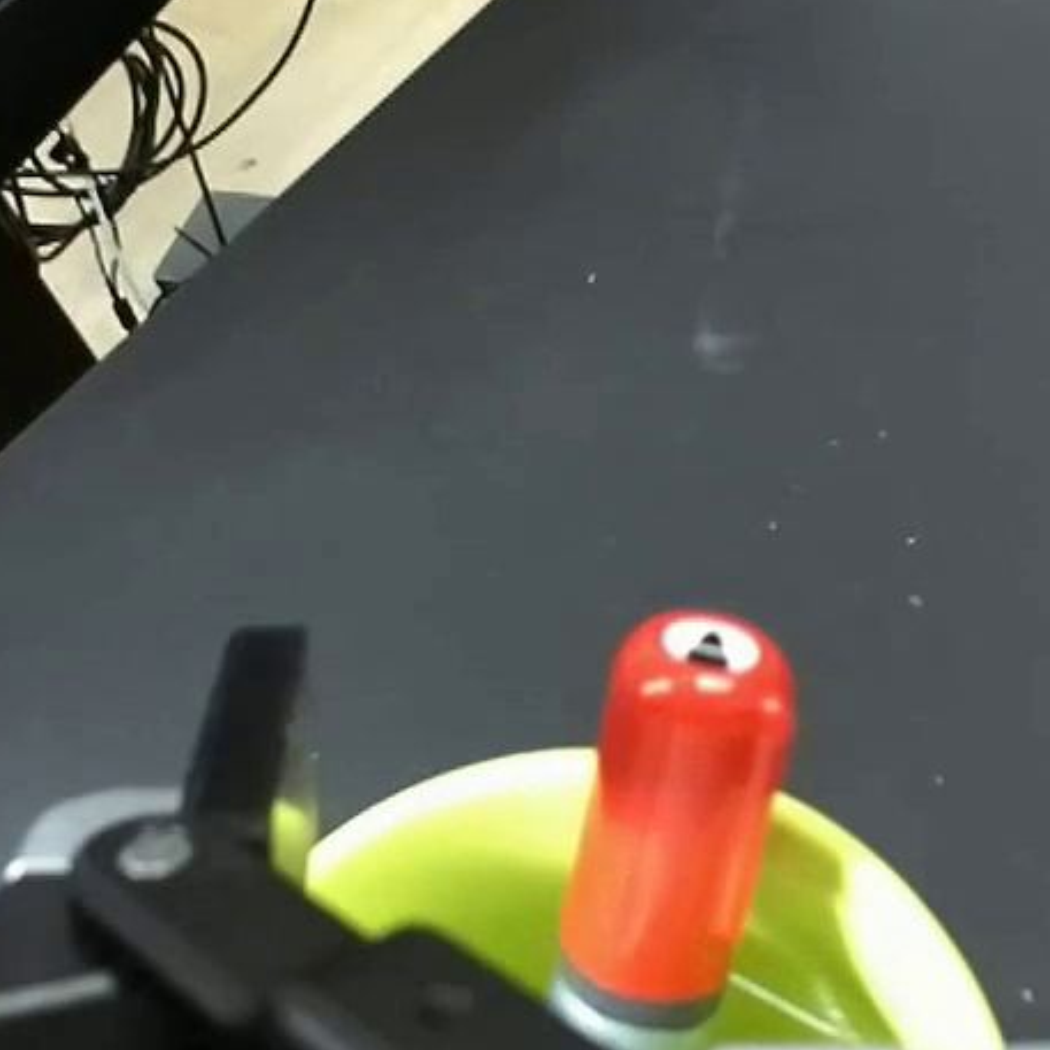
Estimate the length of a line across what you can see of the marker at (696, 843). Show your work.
Actual size ≈ 1.7 cm
Endpoints: (584, 821), (761, 857)
Apparent size = sqrt((761 - 584)^2 + (857 - 821)^2) = 181 px
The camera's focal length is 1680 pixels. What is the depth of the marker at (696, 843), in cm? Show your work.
Depth = focal length * actual size / apparent size = 1680 * 1.7 / 181 = 15.8 cm
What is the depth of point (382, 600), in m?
0.324
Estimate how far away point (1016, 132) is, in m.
0.350
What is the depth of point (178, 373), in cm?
37.7
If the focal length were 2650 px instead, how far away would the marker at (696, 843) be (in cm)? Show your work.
Depth = focal length * actual size / apparent size = 2650 * 1.7 / 181 = 24.9 cm
